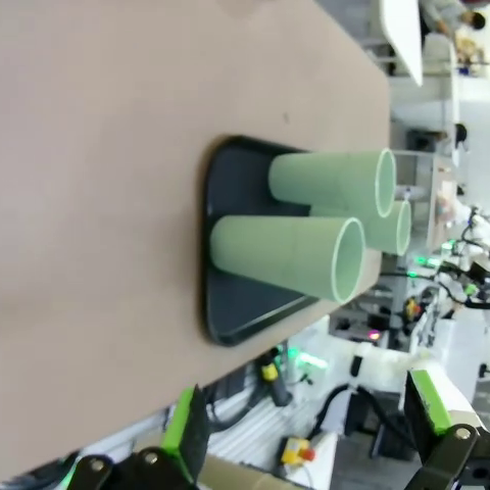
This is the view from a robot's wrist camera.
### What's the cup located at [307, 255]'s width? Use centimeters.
Maybe 7.3 cm.

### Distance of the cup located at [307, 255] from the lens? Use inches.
Around 13.8 in.

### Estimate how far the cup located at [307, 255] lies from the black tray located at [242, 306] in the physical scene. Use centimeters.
roughly 17.2 cm

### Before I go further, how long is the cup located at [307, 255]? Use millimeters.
My estimate is 169 mm.

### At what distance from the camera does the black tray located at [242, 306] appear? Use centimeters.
Roughly 48.9 cm from the viewpoint.

